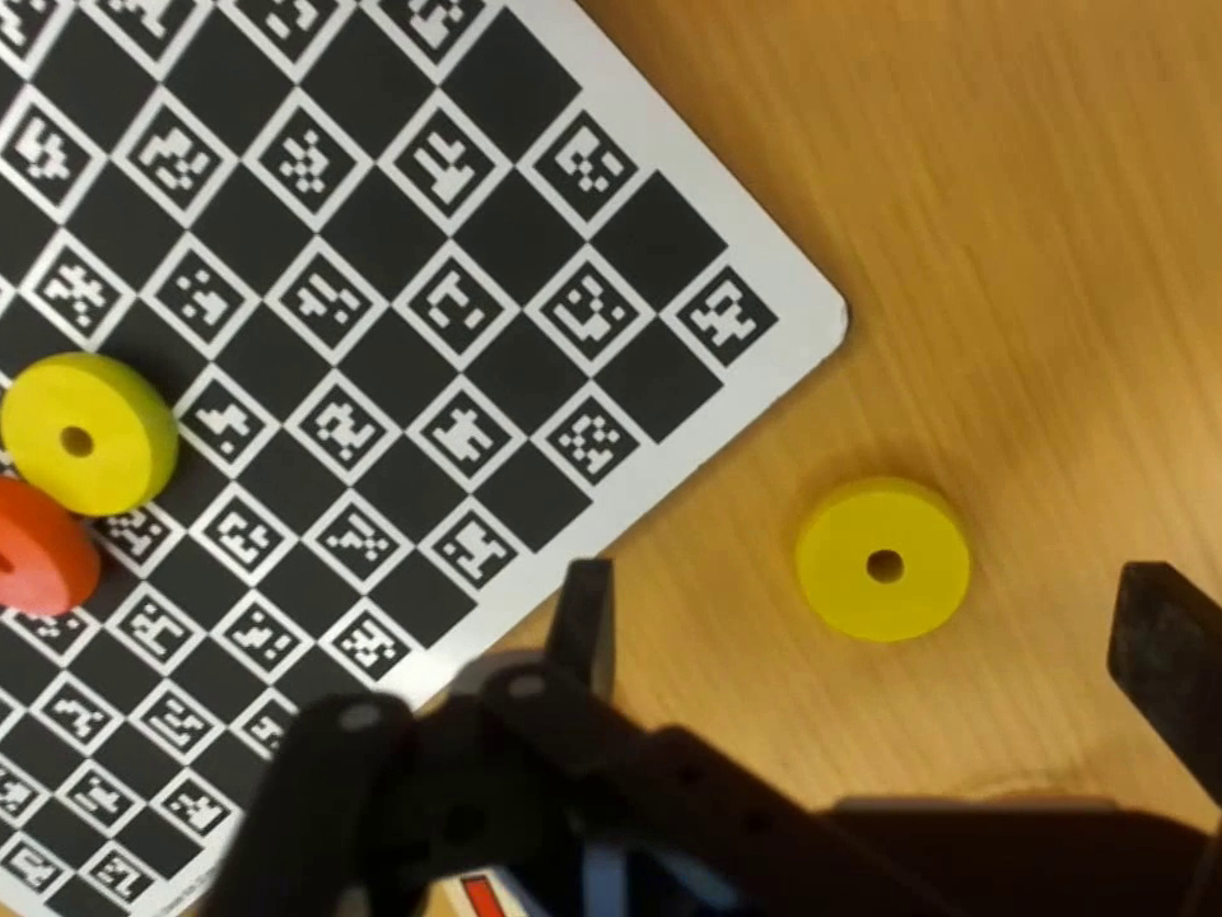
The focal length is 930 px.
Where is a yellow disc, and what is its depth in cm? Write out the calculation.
Position in the image: (853, 599)
Edge pixels: (793, 560), (973, 560)
Span in the image = 973 - 793 = 180 px
Physical span ~ 3.7 cm
Distance = focal length * physical span / span in the image = 930 * 3.7 / 180 = 19.1 cm
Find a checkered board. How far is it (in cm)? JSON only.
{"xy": [586, 306], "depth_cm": 18.9}
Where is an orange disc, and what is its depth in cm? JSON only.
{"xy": [7, 529], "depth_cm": 20.4}
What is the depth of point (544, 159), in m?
0.180
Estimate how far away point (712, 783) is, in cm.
9.0
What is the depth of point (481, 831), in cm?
11.5
